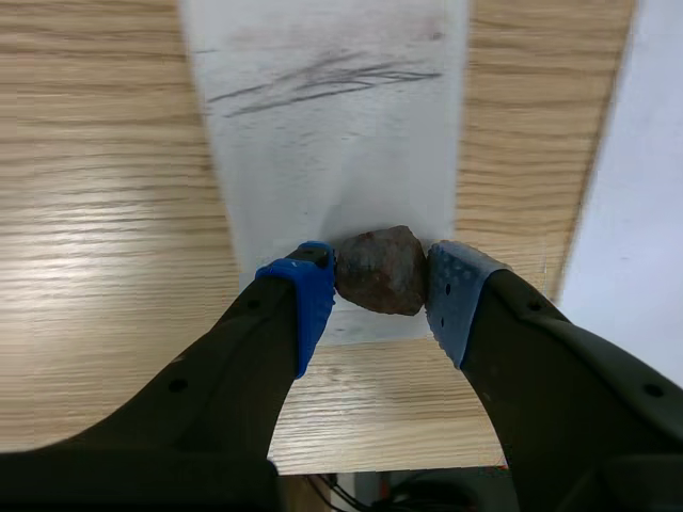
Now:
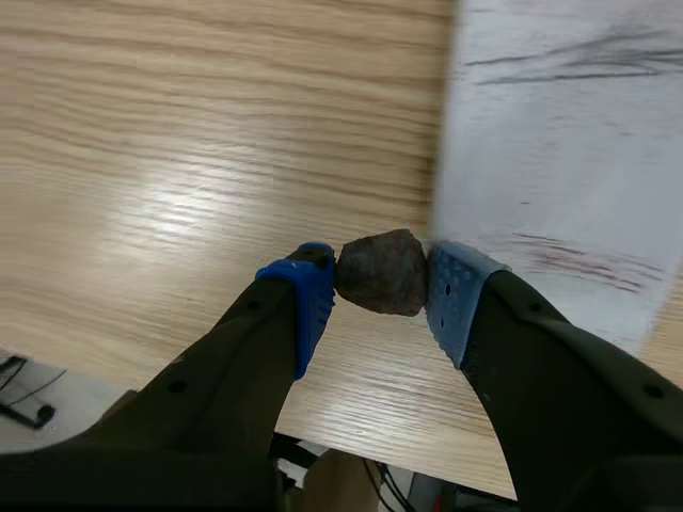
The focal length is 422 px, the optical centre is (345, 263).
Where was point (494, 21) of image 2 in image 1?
[222, 59]
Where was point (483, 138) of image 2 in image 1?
[251, 162]
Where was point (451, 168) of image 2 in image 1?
[233, 194]
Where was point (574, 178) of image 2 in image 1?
[341, 183]
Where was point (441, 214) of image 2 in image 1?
[239, 238]
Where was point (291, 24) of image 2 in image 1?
[40, 79]
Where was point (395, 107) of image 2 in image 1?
[173, 144]
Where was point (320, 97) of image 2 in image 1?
[97, 147]
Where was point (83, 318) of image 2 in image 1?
out of view
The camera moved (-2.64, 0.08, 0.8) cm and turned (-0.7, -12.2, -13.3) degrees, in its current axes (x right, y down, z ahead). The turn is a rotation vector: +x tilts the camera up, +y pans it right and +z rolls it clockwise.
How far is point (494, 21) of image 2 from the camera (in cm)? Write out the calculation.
Same point in image 1: (222, 59)
Lens distortion: small
Corrected for the turn = (222, 59) rotated by (0.7, 12.2, 13.3) degrees = (363, 46)
Parallax in x = 363 - 494 = -131 px
Pixels from centre = 363 - 345 = 18 px
Depth = (focal length · move right - pixels from centre · move ahead) / parallax = (422 · (-2.64) - 18 · 0.8) / (-131) = (-1114.08 - 14.4) / (-131) = -1128.48 / (-131) = 8.6 cm
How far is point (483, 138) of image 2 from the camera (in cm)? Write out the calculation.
Same point in image 1: (251, 162)
Lens distortion: small
Corrected for the turn = (251, 162) rotated by (0.7, 12.2, 13.3) degrees = (367, 150)
Parallax in x = 367 - 483 = -116 px
Pixels from centre = 367 - 345 = 22 px
Depth = (focal length · move right - pixels from centre · move ahead) / parallax = (422 · (-2.64) - 22 · 0.8) / (-116) = (-1114.08 - 17.6) / (-116) = -1131.68 / (-116) = 9.8 cm
